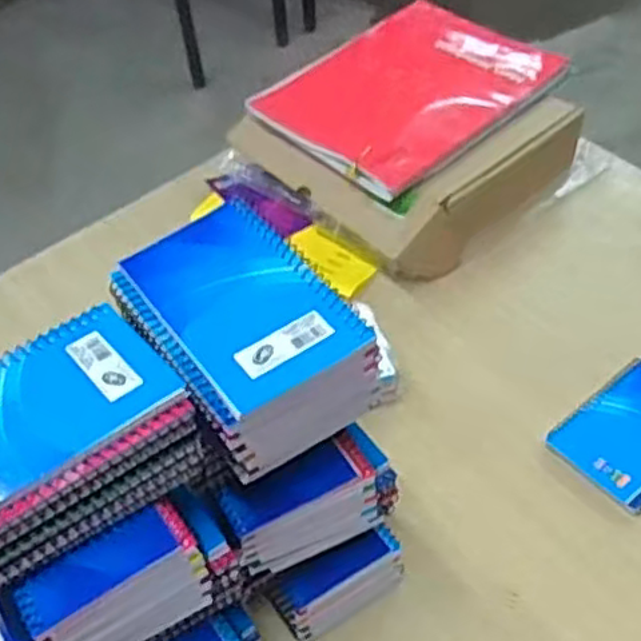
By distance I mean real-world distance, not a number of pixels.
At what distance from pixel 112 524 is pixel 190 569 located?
0.046m

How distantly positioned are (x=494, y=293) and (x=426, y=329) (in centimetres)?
9.3

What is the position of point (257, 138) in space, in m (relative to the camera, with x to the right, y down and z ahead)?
(-0.071, -0.202, 0.937)

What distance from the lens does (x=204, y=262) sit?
1.491ft

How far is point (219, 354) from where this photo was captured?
1.338 feet

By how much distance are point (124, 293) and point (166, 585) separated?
159mm

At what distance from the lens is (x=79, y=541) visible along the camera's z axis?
39.9 centimetres

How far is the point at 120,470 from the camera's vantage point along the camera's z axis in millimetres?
382

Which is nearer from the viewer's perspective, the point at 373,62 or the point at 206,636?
the point at 206,636

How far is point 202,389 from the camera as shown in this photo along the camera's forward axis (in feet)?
1.300

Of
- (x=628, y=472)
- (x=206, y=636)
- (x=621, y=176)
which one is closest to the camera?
(x=206, y=636)

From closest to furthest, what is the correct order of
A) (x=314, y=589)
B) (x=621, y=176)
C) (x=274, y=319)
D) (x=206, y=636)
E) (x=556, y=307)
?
1. (x=274, y=319)
2. (x=206, y=636)
3. (x=314, y=589)
4. (x=556, y=307)
5. (x=621, y=176)

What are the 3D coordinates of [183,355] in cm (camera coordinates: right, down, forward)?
(-7.0, 1.8, 41.9)

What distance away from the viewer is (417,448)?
2.278 ft

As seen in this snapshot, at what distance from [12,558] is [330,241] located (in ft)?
1.895

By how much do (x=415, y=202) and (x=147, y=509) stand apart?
0.498 m

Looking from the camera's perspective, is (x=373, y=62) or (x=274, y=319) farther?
(x=373, y=62)

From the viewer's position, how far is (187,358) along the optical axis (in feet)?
1.371

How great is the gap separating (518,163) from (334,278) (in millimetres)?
218

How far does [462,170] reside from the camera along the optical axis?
0.839m

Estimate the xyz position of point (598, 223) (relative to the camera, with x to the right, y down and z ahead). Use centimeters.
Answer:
(29.5, -10.1, 89.4)

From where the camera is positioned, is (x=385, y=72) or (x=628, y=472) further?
(x=385, y=72)

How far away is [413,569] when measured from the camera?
62.3cm
